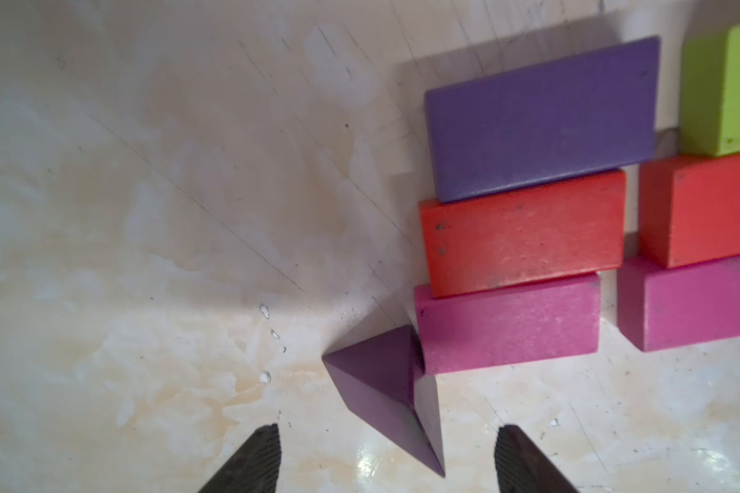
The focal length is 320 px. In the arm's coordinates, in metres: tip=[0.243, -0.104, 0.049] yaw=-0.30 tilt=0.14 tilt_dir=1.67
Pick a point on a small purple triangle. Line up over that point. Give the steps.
Small purple triangle: pixel (384, 385)
Where the gripper would land: (383, 415)
Gap right in the image ≈ 0.000 m
Gap up in the image ≈ 0.009 m
Image right, in the arm's axes = (cos(yaw), sin(yaw)) = (cos(-0.30), sin(-0.30)) = (0.955, -0.296)
Image up, in the arm's axes = (-sin(yaw), cos(yaw)) = (0.296, 0.955)
Move = gap right × image right + gap up × image up = 0.000 × (0.955, -0.296) + 0.009 × (0.296, 0.955) = (0.003, 0.009) m
New position = tip + move = (0.243, -0.104) + (0.003, 0.009) = (0.246, -0.095) m
Length of the move = √(0.003² + 0.009²) = 0.009 m
Lined up already (within 0.02 m)? 0.009 < 0.02, so yes
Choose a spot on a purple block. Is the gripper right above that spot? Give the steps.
Purple block: pixel (554, 120)
Where the gripper would land: (383, 415)
Gap right in the image ≈ 0.046 m
Gap up in the image ≈ 0.083 m
Image right, in the arm's axes = (cos(yaw), sin(yaw)) = (cos(-0.30), sin(-0.30)) = (0.955, -0.296)
Image up, in the arm's axes = (-sin(yaw), cos(yaw)) = (0.296, 0.955)
Move = gap right × image right + gap up × image up = 0.046 × (0.955, -0.296) + 0.083 × (0.296, 0.955) = (0.068, 0.066) m
New position = tip + move = (0.243, -0.104) + (0.068, 0.066) = (0.311, -0.038) m
Length of the move = √(0.068² + 0.066²) = 0.095 m
Lined up (within 0.02 m)? 0.095 ≥ 0.02, so no
